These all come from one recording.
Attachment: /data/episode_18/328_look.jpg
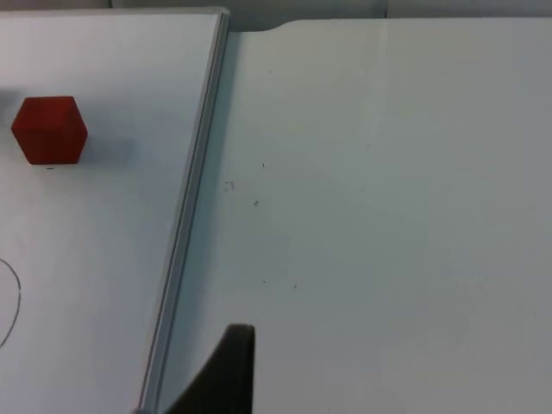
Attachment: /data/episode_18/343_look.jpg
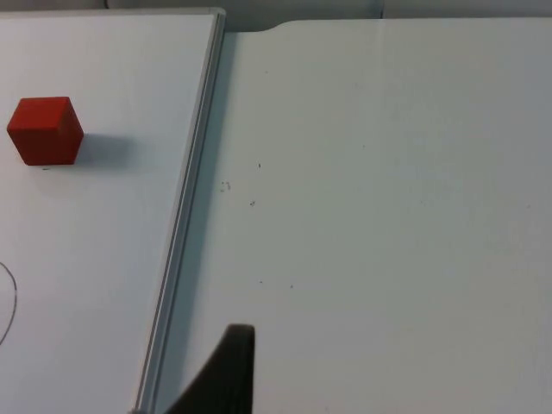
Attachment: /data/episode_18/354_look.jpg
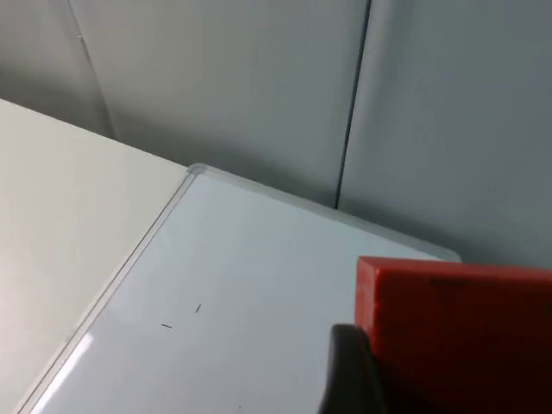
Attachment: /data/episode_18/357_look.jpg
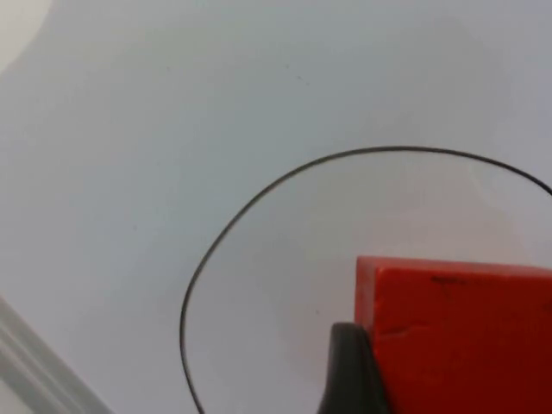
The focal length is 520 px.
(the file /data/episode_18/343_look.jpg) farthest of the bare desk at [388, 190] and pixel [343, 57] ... pixel [343, 57]
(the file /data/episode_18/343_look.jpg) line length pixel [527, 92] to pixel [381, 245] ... 11.4 inches
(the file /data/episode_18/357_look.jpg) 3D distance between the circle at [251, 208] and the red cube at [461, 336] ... 2.8 inches
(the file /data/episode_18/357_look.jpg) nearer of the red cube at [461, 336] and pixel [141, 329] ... the red cube at [461, 336]
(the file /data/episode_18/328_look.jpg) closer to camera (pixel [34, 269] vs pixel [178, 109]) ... pixel [34, 269]
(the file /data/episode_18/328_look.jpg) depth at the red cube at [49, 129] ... 20.1 inches
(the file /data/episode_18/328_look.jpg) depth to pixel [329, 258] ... 18.5 inches
